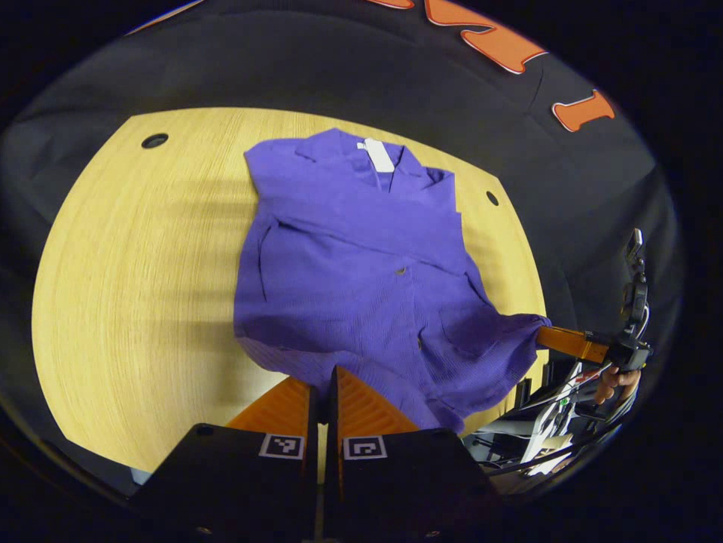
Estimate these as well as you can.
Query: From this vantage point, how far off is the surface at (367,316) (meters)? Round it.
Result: 0.31 meters
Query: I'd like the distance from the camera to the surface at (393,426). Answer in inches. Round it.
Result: 3 inches
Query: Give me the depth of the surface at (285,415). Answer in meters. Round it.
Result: 0.08 meters
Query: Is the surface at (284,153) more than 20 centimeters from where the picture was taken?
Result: Yes
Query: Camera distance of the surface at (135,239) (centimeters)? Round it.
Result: 21 centimeters
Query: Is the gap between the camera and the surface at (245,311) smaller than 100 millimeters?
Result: No
